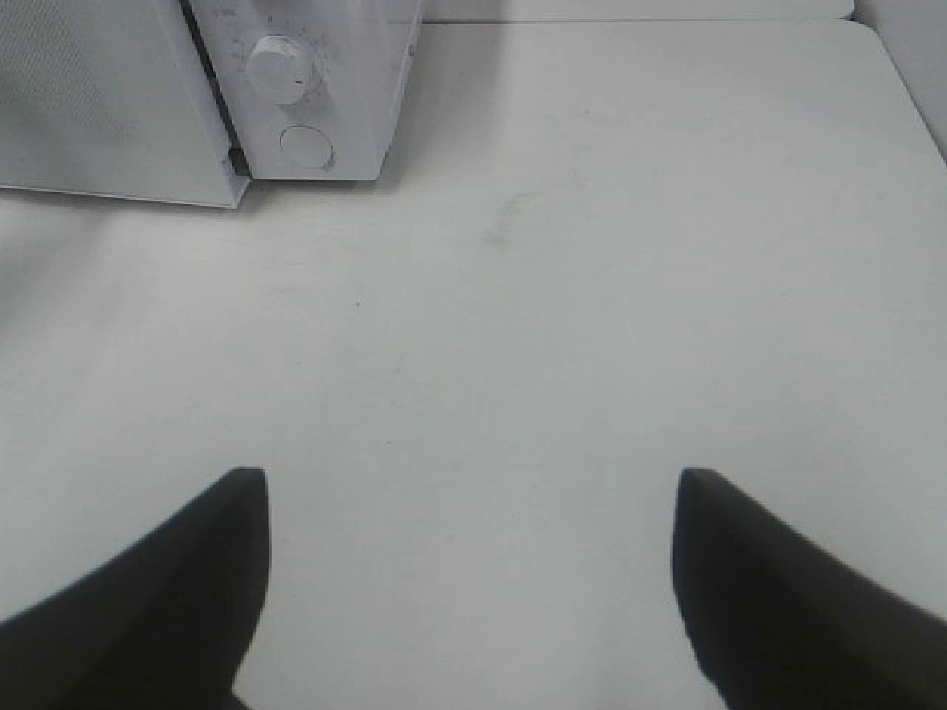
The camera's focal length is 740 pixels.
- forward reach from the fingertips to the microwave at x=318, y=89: 388 millimeters
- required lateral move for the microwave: left
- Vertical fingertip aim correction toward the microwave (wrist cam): up
